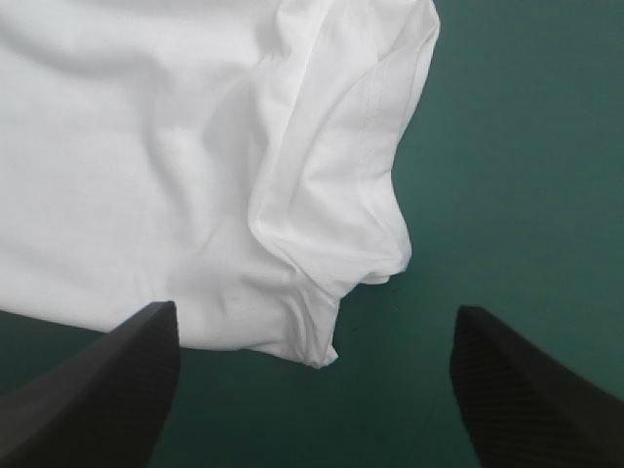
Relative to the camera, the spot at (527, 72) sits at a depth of 270 mm.
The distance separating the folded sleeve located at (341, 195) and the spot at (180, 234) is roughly 97 mm.
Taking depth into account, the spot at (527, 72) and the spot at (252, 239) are 181 mm apart.
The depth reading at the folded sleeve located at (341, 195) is 270 mm.
